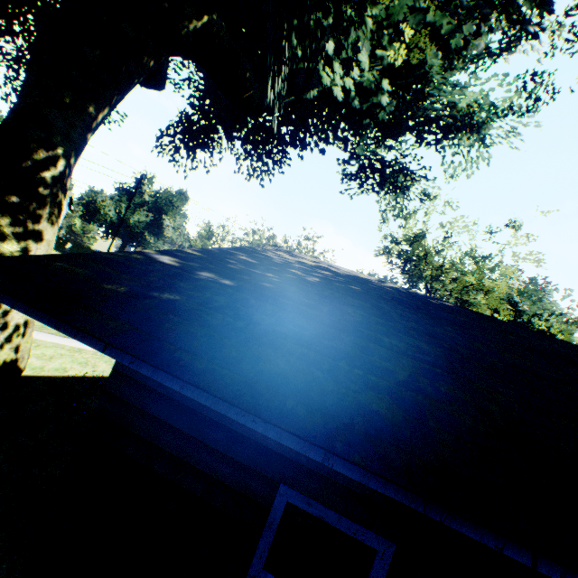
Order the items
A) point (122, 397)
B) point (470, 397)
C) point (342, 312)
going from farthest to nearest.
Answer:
point (342, 312)
point (122, 397)
point (470, 397)

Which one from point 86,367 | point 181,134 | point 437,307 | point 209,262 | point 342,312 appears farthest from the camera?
point 181,134

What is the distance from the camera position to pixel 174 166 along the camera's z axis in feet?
79.6

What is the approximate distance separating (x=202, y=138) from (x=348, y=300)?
2536cm

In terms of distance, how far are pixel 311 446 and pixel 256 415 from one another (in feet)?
1.05

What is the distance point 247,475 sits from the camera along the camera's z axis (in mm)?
2672

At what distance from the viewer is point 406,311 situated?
490 centimetres

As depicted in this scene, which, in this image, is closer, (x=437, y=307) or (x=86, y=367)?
(x=437, y=307)

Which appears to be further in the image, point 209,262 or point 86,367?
point 86,367

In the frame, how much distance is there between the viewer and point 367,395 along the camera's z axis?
1.91 meters

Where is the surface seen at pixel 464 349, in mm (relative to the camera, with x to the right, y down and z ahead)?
(2203, 765, 3625)

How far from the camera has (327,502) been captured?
2514mm

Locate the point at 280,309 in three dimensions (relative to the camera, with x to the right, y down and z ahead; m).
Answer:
(-0.09, 0.22, 3.08)

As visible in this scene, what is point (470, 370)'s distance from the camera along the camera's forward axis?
9.66ft

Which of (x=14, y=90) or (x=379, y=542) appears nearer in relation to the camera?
(x=379, y=542)

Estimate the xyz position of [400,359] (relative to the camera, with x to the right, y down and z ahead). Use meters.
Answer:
(1.03, 0.66, 2.68)

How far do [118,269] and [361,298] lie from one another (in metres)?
3.53

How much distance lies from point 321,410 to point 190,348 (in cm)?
89

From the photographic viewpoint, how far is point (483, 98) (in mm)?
20266

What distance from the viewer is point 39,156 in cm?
830

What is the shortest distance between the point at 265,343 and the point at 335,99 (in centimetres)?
1677

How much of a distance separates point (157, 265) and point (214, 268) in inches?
31.2

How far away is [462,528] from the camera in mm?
1296
